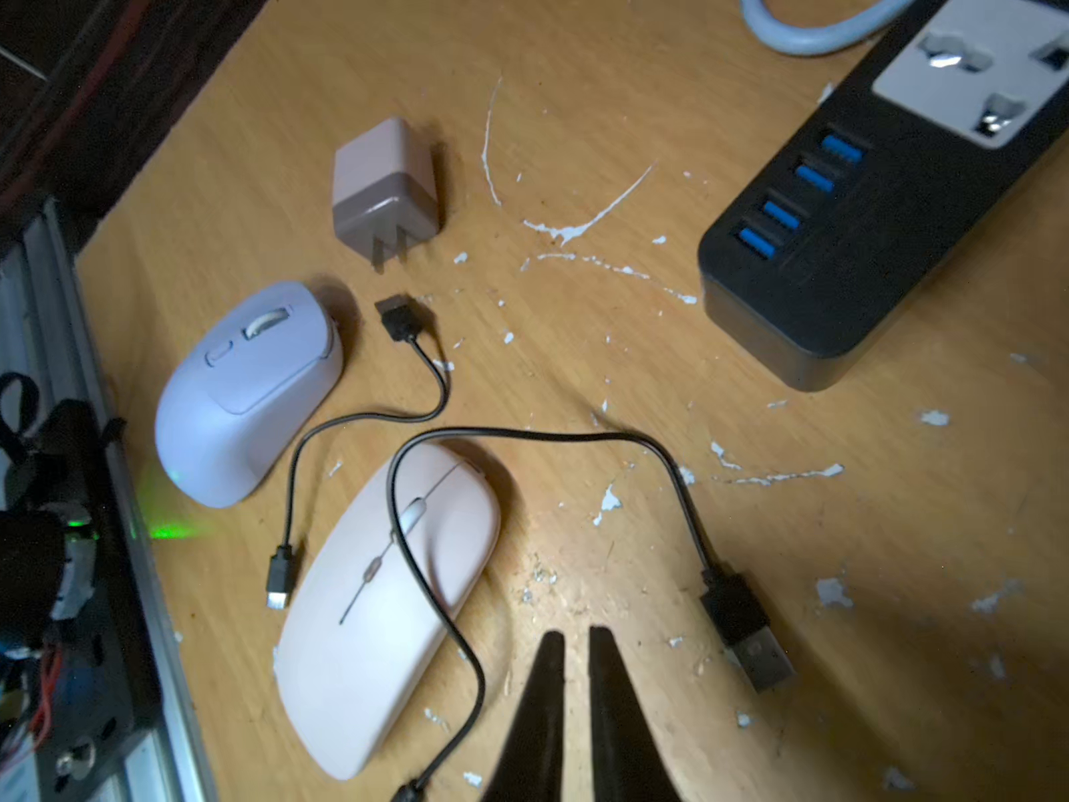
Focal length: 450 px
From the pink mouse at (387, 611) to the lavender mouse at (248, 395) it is 4.3in.
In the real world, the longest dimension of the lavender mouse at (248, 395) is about 4.0in.
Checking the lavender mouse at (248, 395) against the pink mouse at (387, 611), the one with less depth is the pink mouse.
